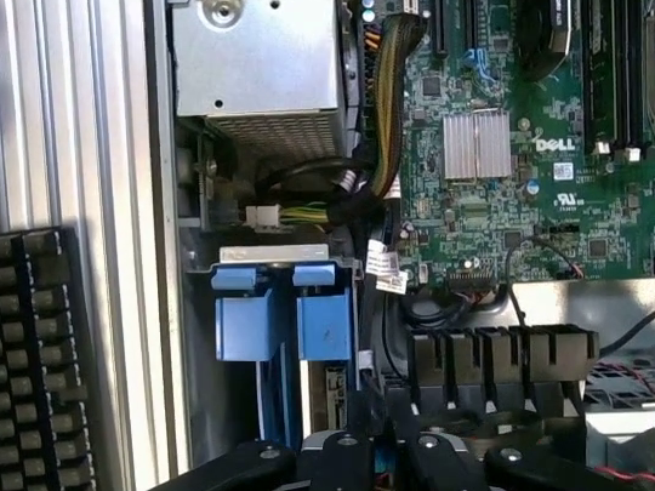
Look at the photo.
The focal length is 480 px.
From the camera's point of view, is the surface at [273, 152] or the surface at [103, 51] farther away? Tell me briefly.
The surface at [103, 51], by depth.
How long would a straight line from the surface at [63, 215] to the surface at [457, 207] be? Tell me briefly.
Estimated: 294 mm.
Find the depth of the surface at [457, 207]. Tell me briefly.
Looks like 328 mm.
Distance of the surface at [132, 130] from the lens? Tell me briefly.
It's 366 mm away.
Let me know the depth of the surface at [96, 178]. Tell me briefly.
The surface at [96, 178] sits about 367 mm away.
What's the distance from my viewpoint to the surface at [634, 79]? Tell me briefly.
Estimated at 310 mm.
